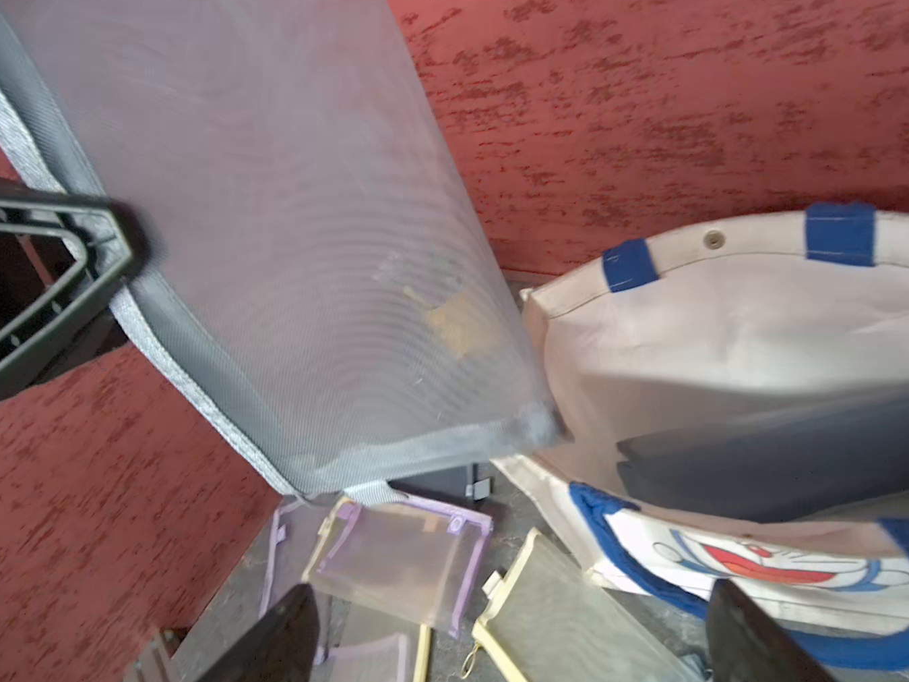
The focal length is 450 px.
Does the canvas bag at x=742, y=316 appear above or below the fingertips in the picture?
above

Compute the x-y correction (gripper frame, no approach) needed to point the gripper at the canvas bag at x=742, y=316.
194 mm right / 52 mm down

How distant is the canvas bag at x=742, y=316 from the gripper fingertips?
348 mm

